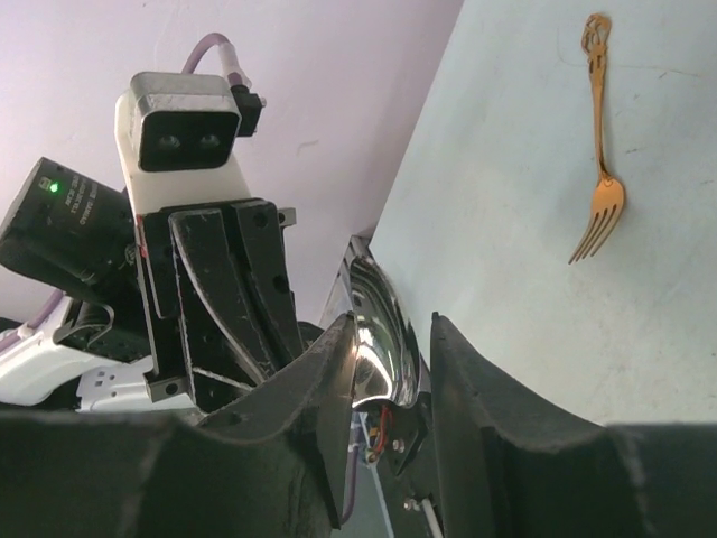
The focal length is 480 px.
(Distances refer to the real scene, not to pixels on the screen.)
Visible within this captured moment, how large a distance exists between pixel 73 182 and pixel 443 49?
0.552 meters

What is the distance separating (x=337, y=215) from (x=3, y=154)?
1.459 ft

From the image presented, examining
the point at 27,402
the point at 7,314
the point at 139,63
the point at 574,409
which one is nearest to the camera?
the point at 574,409

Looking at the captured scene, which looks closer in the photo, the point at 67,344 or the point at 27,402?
the point at 67,344

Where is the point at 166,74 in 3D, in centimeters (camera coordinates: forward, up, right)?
(21.7, 8.5, -8.3)

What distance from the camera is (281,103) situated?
678 millimetres

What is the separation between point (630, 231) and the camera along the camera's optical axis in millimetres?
284

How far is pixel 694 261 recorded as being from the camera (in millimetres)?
241

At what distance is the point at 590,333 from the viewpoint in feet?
0.974

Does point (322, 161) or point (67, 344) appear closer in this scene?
point (67, 344)

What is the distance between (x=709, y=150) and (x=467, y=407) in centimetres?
25.4

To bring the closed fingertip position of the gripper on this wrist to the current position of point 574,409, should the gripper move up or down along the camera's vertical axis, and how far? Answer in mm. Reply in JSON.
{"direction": "down", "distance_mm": 73}

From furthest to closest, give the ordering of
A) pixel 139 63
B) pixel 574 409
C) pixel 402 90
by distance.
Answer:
pixel 402 90 → pixel 139 63 → pixel 574 409

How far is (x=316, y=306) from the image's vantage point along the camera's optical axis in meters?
0.858

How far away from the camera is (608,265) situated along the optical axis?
29.5cm

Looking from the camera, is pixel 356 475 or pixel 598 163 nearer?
pixel 598 163

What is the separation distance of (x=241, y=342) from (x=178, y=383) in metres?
0.058

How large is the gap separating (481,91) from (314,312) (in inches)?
19.44

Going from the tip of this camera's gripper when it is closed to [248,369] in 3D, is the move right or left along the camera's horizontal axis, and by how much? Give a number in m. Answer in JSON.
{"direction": "left", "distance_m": 0.059}

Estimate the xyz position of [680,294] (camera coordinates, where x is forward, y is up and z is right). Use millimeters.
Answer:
(244, -14, 173)

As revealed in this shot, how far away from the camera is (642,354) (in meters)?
0.259

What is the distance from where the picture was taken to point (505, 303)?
387 mm

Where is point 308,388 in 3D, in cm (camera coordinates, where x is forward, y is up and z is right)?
(9.1, -2.2, -0.9)

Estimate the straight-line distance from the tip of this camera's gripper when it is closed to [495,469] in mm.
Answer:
98

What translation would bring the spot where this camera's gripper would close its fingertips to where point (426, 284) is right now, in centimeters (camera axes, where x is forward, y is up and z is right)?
(37.8, 0.0, 6.5)

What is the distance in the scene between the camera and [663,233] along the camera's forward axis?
0.261m

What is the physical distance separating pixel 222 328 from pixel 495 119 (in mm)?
352
